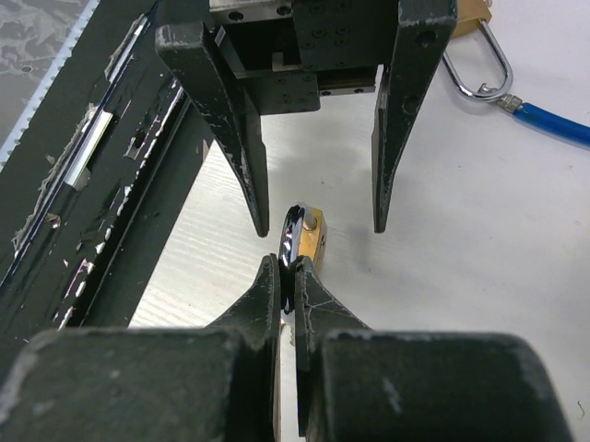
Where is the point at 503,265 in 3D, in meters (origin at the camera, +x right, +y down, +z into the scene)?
(0.149, 0.031, 0.255)

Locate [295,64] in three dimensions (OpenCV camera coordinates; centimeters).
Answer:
(0.0, -8.0, 18.3)

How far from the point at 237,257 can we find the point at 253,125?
107mm

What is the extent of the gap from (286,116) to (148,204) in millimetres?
138

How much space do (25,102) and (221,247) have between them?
0.23m

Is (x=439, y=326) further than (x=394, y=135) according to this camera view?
Yes

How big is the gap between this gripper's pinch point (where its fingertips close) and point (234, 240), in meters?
0.13

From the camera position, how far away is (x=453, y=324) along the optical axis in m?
0.25

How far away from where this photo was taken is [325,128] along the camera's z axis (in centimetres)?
29.1

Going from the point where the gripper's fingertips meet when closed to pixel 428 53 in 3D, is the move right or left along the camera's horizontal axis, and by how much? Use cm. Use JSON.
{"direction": "right", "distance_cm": 5.4}

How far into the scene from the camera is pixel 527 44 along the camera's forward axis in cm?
29.5

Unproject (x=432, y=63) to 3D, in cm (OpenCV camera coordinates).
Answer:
(5.5, -6.4, 14.3)

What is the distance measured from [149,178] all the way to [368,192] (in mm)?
183

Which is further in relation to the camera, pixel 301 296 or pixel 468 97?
pixel 468 97

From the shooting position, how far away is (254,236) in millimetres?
274

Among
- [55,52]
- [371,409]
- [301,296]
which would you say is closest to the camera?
[371,409]

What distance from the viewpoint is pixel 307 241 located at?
204mm

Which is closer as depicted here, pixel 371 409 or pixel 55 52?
pixel 371 409

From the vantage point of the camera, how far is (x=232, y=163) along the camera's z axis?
188 millimetres

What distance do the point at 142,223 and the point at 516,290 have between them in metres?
0.29

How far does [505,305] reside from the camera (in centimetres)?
24.8

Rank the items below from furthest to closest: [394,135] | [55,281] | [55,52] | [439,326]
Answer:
[55,52] > [55,281] > [439,326] > [394,135]

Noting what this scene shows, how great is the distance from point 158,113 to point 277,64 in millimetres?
162

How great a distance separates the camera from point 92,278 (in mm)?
280

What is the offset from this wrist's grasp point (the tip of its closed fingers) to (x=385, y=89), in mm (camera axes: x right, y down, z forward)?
(43, -77, 13)

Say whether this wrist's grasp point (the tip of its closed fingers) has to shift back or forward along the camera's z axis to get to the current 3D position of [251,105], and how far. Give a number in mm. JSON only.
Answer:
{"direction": "forward", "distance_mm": 54}

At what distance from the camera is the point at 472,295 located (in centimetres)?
25.2
